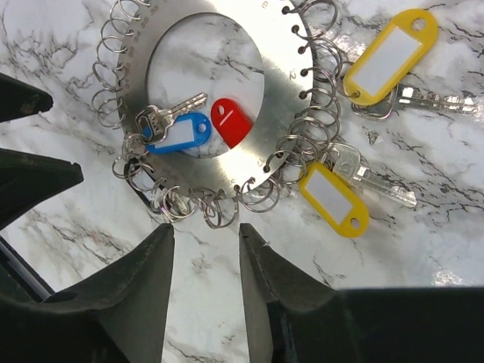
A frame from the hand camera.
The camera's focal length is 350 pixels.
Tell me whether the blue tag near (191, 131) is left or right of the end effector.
Left.
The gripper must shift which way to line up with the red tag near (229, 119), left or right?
Right.
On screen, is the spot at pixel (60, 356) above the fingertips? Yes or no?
No.
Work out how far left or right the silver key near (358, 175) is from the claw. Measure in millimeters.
Right: 80 mm.
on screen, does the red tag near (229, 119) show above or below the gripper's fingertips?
Above.
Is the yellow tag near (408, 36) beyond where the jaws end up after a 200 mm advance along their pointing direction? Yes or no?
No.
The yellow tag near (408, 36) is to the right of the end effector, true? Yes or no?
Yes.
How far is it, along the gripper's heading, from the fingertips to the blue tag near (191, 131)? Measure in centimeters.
Around 8.9 cm.
